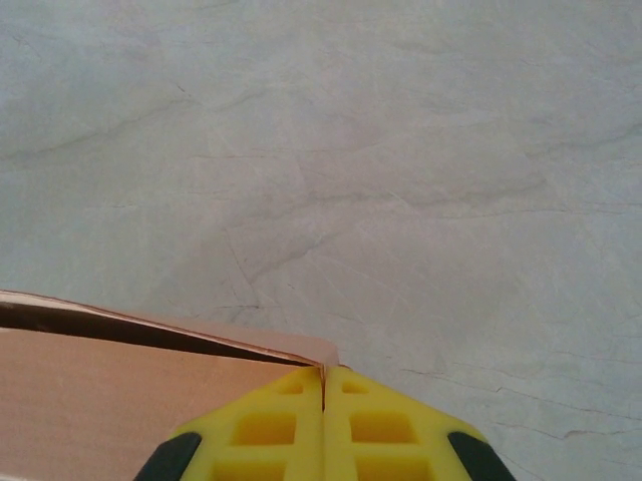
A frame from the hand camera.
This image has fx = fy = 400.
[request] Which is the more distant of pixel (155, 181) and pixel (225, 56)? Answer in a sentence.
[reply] Pixel (225, 56) is the farther one.
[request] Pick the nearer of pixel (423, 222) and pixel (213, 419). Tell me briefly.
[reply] Pixel (213, 419), it seems.
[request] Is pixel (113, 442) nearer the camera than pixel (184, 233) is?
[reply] yes
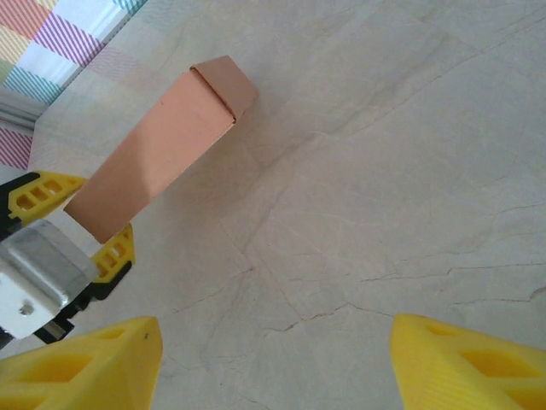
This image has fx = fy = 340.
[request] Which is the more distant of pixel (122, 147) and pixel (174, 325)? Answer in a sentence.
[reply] Pixel (174, 325) is the farther one.
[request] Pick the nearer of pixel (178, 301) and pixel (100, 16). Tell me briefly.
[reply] Pixel (178, 301), it seems.
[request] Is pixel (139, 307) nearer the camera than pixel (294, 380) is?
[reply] no
